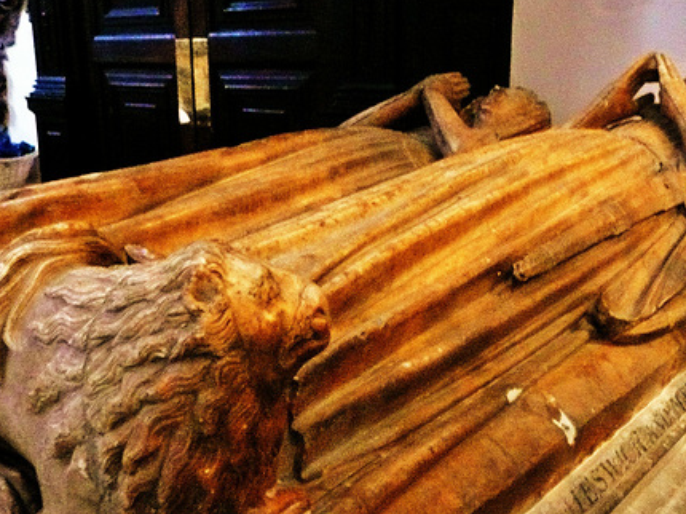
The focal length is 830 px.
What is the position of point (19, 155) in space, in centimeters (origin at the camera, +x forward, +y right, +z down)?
(397, -154, -48)

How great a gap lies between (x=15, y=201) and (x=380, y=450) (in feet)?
2.25

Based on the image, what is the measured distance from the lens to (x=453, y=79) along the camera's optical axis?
2053 mm

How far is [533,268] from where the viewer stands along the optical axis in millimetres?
1365

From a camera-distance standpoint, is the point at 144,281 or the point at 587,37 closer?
the point at 144,281

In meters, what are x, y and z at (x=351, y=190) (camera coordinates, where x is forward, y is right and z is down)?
(1.62, 0.02, -0.13)

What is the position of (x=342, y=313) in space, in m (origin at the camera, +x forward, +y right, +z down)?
(1.12, 0.00, 0.08)

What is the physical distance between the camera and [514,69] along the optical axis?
2.73 metres

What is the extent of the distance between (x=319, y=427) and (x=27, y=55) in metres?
3.69

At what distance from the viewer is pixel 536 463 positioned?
110cm

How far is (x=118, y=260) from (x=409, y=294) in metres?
0.41

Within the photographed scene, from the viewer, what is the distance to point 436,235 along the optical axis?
129 cm

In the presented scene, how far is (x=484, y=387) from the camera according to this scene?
4.00 feet

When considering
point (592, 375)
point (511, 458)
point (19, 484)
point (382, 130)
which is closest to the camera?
point (19, 484)

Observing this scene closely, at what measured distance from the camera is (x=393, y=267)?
1.20m

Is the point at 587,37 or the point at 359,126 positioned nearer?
the point at 359,126

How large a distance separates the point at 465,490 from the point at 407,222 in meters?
0.46

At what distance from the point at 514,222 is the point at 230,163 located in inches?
21.4

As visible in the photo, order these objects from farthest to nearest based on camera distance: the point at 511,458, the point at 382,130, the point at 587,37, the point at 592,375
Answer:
the point at 587,37, the point at 382,130, the point at 592,375, the point at 511,458

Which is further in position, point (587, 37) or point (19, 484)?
point (587, 37)

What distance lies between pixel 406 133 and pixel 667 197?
2.07 feet

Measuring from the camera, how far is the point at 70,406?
2.51ft

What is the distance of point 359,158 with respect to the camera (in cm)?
171
